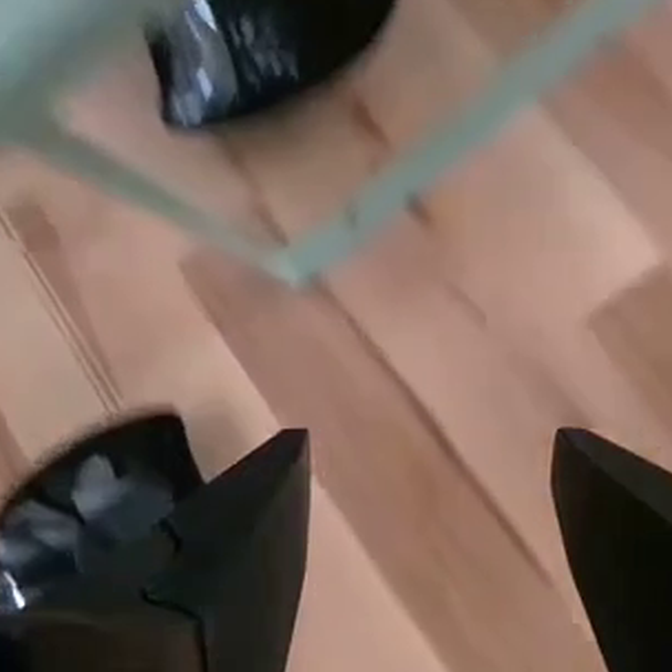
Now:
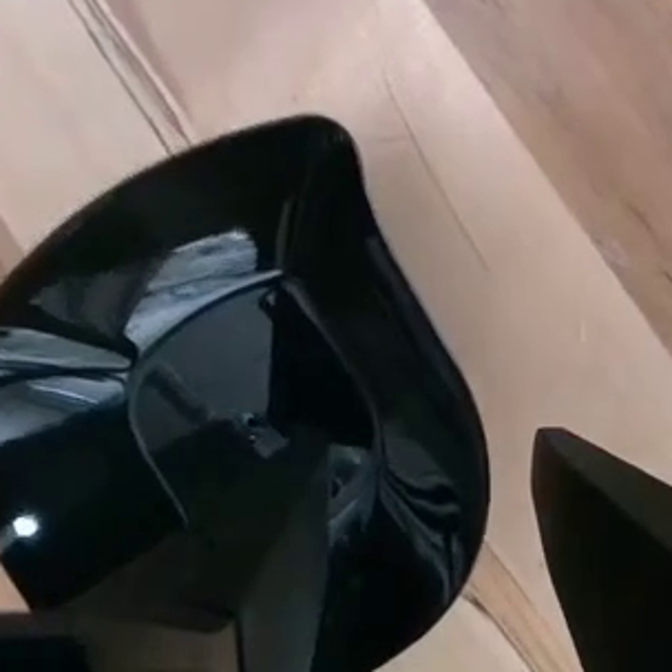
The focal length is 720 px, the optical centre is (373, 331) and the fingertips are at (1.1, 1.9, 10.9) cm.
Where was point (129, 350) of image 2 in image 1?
[78, 509]
